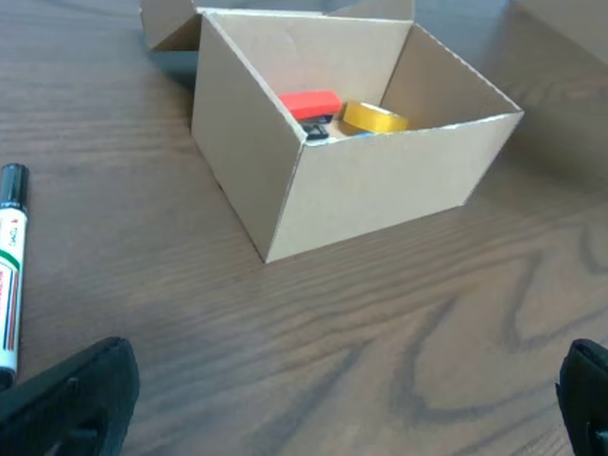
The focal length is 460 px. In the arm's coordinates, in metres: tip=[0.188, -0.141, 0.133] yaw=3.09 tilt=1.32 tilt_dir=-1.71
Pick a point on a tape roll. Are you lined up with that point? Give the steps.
Tape roll: pixel (364, 116)
Going straight down, the gripper lands: below the picture
Offset right in the picture ≈ 0.053 m
Offset up in the picture ≈ 0.298 m
Picture right, in the arm's axes = (cos(yaw), sin(yaw)) = (cos(3.09), sin(3.09)) = (-0.999, 0.052)
Picture up, in the arm's axes = (-sin(yaw), cos(yaw)) = (-0.052, -0.999)
Move = offset right × picture right + offset up × picture up = 0.053 × (-0.999, 0.052) + 0.298 × (-0.052, -0.999) = (-0.068, -0.295) m
Target = tip + move = (0.188, -0.141) + (-0.068, -0.295) = (0.120, -0.436) m
Length of the move = √((-0.068)² + (-0.295)²) = 0.303 m
Lined up (within 0.02 m)? 0.303 ≥ 0.02, so no
